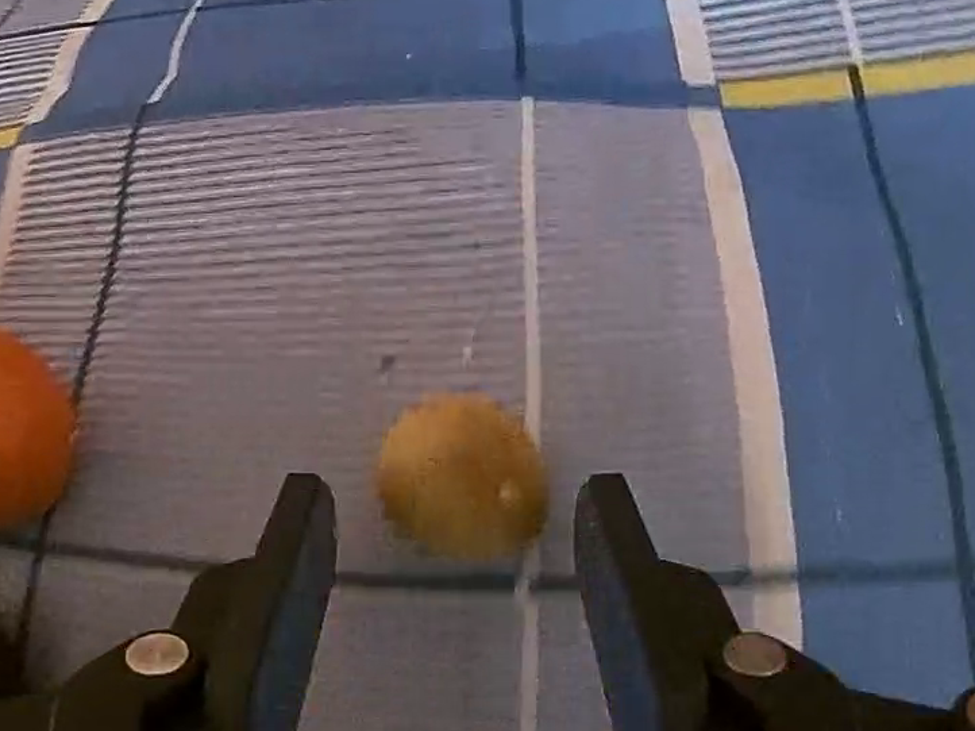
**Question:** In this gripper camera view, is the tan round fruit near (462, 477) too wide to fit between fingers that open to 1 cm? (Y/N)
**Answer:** Y

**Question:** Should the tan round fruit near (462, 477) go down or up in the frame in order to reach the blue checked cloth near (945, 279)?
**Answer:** up

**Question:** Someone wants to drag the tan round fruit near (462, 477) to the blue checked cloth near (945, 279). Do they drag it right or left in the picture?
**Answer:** right

